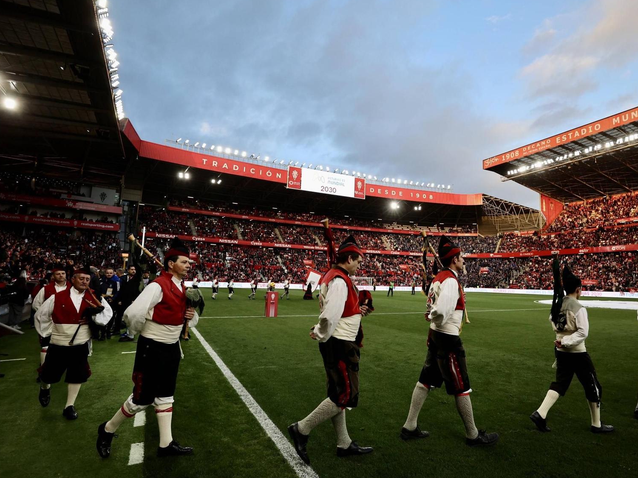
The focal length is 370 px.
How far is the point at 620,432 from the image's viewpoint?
4039mm

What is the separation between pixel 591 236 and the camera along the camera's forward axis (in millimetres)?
36935

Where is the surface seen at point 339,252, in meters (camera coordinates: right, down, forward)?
(0.22, 0.13, 3.71)

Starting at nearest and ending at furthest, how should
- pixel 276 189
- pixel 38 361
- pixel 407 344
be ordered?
pixel 38 361, pixel 407 344, pixel 276 189

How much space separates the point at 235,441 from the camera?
13.7 feet

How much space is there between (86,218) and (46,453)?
37.7 metres

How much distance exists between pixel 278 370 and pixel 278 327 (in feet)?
17.6

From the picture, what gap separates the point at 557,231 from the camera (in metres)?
41.8

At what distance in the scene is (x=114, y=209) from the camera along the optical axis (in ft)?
122

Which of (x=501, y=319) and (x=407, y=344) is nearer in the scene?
(x=407, y=344)

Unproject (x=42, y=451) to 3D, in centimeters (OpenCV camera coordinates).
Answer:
(-270, 209, 411)

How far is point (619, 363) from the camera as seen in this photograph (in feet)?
23.8

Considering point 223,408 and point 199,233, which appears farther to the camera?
point 199,233

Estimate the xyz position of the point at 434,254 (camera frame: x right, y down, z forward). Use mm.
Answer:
(1526, 195, 4794)

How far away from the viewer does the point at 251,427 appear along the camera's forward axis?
14.9 feet

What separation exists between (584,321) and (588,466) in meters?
1.44

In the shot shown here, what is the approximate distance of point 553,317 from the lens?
4.27 metres

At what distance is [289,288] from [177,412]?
33.3 meters

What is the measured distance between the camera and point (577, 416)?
4564 mm

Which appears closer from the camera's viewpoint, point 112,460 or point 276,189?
point 112,460

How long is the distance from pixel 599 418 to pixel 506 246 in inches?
1923

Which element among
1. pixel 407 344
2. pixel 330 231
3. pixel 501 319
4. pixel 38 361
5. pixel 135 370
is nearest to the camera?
pixel 135 370

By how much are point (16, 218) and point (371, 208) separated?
37181 millimetres
